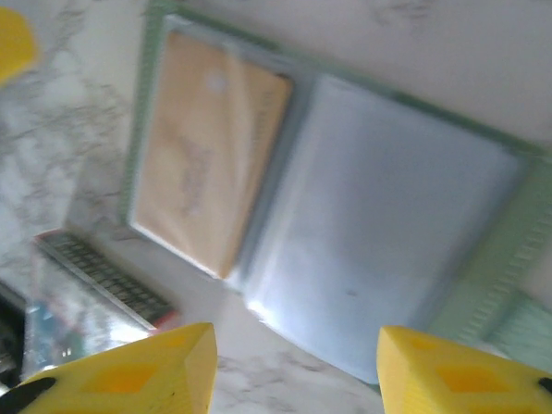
Query: Would the gripper's fingertips need to travel more than 26 mm in a straight line to reach the holder at (x=397, y=208)? Return a boolean.
Result: True
Query: Should the gripper move to the right or to the left in order to line up with the tan-gold card?
Result: Left.
Query: In the photo, which way is away from the tan-gold card for the gripper, vertically speaking?
Result: Down.
